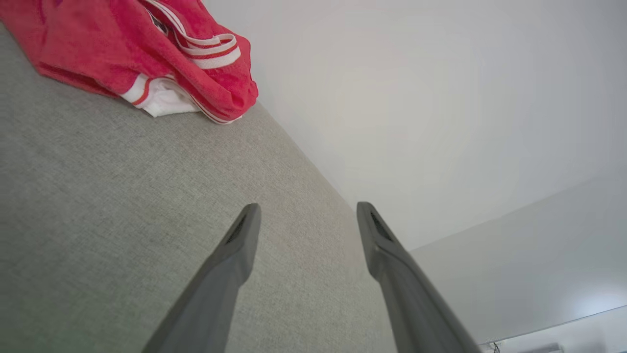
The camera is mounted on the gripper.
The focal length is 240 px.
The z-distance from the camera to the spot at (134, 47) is 17.8 centimetres.
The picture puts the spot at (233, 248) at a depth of 8.0 centimetres.
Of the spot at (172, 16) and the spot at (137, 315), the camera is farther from the spot at (172, 16).
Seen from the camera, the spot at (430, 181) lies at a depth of 61.5 centimetres.
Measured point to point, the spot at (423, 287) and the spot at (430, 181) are 61.7 centimetres apart.
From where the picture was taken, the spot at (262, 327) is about 19.0 centimetres away.
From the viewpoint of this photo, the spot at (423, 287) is 6.2 centimetres away.
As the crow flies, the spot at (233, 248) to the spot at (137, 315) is 11.2 centimetres.
